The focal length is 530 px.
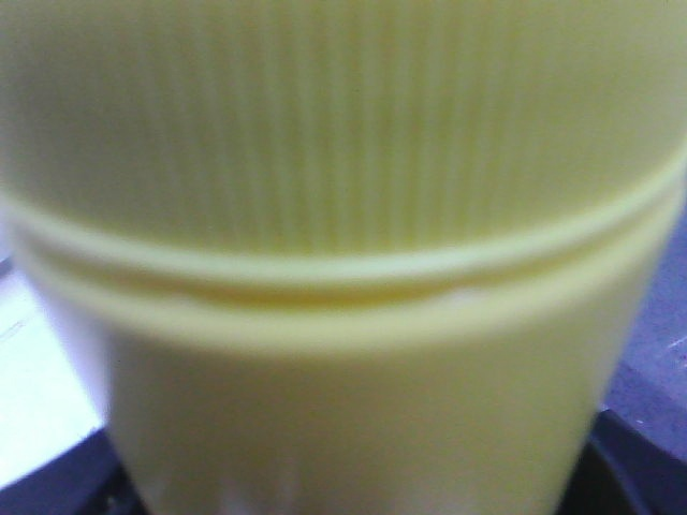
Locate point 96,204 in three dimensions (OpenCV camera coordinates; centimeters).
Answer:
(-2.8, -0.5, 6.0)

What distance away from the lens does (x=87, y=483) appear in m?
0.060

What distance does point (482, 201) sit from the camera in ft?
0.209

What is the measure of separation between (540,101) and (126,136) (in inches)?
1.79

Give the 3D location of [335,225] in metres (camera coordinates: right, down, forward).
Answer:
(-0.001, -0.002, 0.057)

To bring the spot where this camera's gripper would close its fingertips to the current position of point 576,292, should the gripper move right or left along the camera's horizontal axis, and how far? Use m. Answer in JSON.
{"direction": "right", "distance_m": 0.030}

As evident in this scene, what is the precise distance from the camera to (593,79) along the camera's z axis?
0.207 feet

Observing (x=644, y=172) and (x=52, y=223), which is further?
(x=644, y=172)

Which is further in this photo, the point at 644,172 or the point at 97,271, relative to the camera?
the point at 644,172

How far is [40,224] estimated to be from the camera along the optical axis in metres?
0.063

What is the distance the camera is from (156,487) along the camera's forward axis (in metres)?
0.068

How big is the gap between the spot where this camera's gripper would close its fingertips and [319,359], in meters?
0.074

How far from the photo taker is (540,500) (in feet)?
0.203

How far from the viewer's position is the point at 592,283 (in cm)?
7.7

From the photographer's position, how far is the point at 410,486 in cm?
5.7

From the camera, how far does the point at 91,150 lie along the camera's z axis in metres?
0.058

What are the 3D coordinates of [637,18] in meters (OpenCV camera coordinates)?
(0.035, -0.027, 0.063)

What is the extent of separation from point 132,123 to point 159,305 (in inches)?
0.75

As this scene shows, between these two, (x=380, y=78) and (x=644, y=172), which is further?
(x=644, y=172)

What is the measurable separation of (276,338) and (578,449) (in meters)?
0.040

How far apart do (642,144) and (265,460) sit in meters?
0.070

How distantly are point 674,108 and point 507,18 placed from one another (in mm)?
44

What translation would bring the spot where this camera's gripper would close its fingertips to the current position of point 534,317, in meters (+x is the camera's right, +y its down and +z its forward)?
(0.020, -0.023, -0.053)
